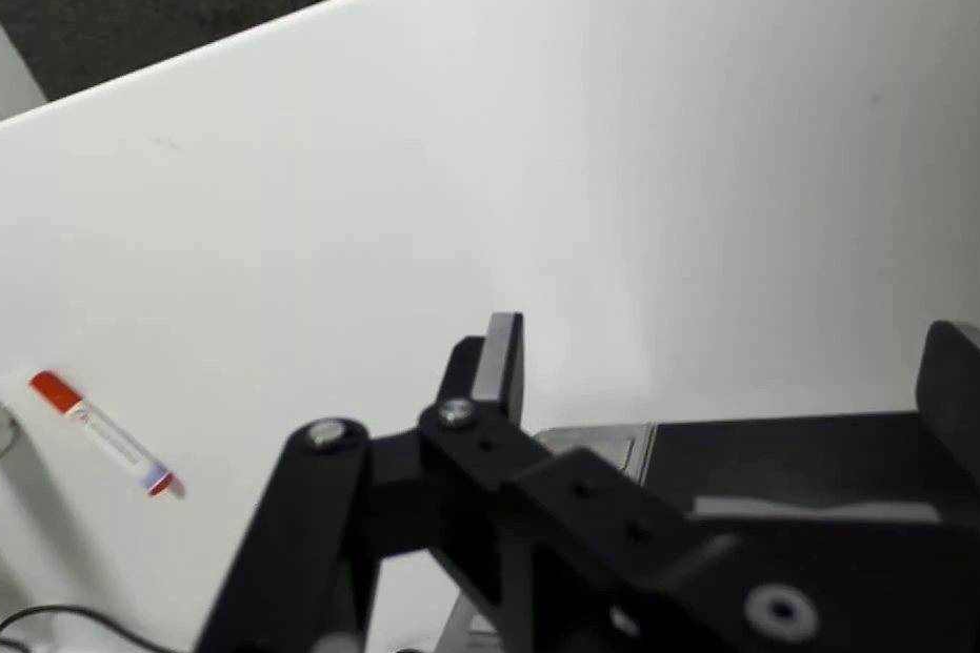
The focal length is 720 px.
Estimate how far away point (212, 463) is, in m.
0.601
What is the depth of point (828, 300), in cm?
36.7
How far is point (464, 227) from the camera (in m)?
0.408
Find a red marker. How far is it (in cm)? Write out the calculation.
Location: (105, 433)
Endpoints: (40, 372), (165, 488)
Size in the image = sqrt((165 - 40)^2 + (488 - 372)^2) = 171 px
Physical size: about 14.0 cm
Distance = focal length * physical size / size in the image = 720 * 14.0 / 171 = 58.9 cm
